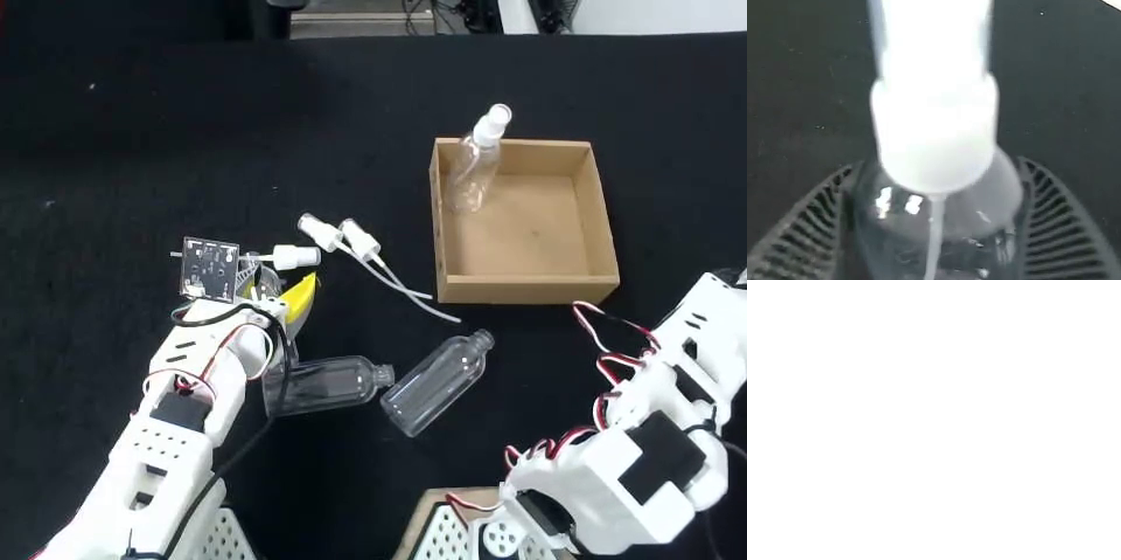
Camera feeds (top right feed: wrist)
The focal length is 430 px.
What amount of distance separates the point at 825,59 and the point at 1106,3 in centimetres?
18.3

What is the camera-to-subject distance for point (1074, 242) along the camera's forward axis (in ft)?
0.322

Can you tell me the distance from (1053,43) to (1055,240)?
7.05 inches

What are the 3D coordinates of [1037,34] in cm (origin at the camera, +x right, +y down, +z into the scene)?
(6.1, -6.3, 25.5)

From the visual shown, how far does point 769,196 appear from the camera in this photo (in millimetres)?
183

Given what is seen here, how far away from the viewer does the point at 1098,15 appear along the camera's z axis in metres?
0.270

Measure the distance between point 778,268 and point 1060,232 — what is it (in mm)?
62

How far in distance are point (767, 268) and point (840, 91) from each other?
13.6cm

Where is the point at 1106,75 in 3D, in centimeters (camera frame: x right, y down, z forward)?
(9.6, -3.6, 24.1)

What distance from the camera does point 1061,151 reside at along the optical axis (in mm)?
210

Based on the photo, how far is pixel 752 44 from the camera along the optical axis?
229 mm

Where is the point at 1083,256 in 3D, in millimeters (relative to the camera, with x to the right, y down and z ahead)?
(32, 25, 94)

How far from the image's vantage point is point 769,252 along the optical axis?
3.79 inches

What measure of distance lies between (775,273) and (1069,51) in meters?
0.209

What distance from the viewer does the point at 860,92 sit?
0.219 m

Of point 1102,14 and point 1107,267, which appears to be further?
point 1102,14

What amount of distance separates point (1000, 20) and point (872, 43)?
7.9 cm

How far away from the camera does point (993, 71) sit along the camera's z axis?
0.238 metres

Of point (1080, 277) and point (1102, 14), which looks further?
point (1102, 14)

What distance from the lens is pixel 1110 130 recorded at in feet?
0.719
